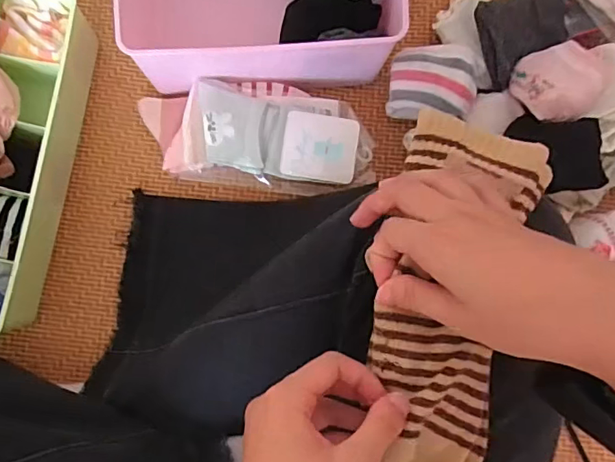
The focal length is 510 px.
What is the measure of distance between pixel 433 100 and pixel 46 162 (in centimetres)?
34.2

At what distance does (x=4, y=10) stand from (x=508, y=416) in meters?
0.531

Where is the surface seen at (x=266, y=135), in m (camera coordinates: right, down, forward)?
(-0.038, -0.087, 0.464)

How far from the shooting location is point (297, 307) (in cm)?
35.9

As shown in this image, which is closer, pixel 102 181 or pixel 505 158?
pixel 505 158

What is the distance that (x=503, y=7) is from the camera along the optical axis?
0.474 m

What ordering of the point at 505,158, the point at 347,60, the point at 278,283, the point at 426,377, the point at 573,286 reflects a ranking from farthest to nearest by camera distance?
the point at 347,60, the point at 278,283, the point at 505,158, the point at 426,377, the point at 573,286

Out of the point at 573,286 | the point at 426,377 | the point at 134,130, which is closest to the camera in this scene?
the point at 573,286

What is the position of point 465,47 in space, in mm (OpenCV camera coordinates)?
(147, -171, 488)

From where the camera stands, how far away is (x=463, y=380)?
283mm

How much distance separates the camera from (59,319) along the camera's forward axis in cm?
47.8

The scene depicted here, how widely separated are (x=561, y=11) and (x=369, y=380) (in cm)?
41.2

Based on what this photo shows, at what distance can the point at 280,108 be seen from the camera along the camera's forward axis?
1.537 ft

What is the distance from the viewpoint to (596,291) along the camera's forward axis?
21.5 centimetres

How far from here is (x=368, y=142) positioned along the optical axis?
1.581 ft

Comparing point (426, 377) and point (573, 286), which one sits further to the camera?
point (426, 377)

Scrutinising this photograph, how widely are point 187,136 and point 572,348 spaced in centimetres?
36.0

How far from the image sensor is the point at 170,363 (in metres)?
0.416

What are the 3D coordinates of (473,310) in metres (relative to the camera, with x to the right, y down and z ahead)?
(0.075, 0.036, 0.238)

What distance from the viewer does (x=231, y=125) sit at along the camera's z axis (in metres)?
0.458

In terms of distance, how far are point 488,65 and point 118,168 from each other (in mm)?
368

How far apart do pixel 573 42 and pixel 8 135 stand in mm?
509

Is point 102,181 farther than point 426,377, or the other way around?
point 102,181
